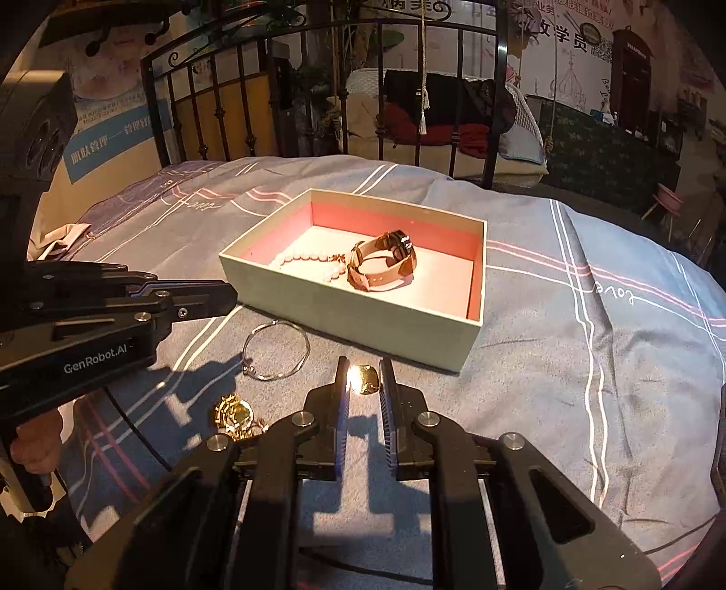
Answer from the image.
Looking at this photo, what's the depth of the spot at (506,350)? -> About 7.2 inches.
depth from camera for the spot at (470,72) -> About 65.6 inches.
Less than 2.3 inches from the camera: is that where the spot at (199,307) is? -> No.
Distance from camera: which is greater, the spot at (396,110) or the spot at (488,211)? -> The spot at (396,110).
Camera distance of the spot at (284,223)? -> About 10.8 inches.
